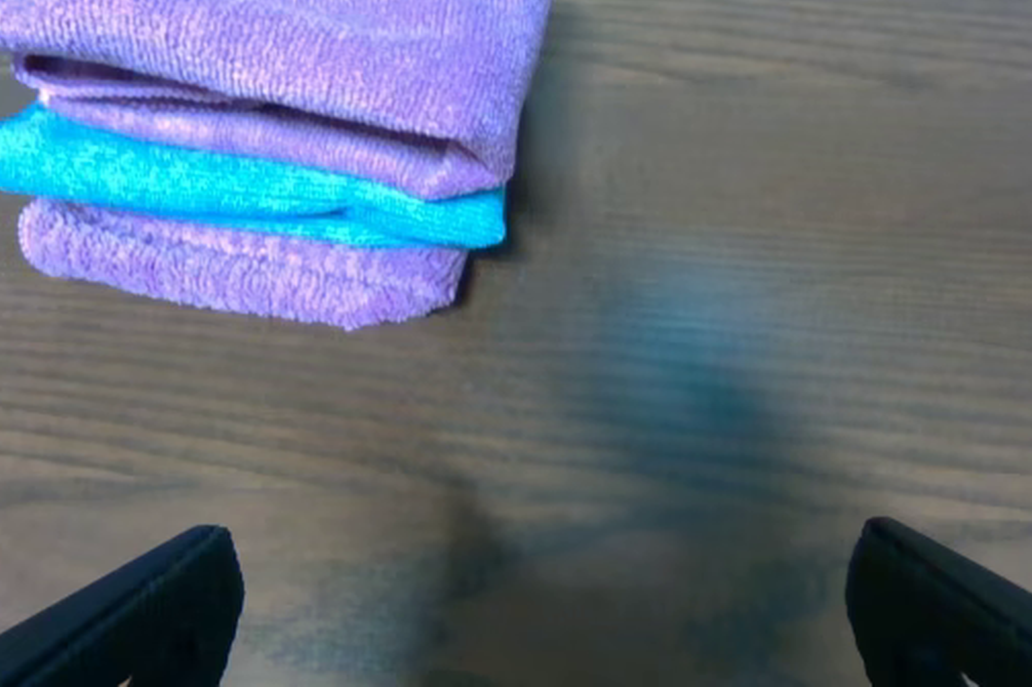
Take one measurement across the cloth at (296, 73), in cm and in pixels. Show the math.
Real size: about 14.2 cm
Endpoints: (17, 73), (530, 73)
Apparent size = 530 - 17 = 513 px
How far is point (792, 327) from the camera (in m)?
0.217
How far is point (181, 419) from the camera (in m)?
0.206
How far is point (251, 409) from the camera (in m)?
0.207
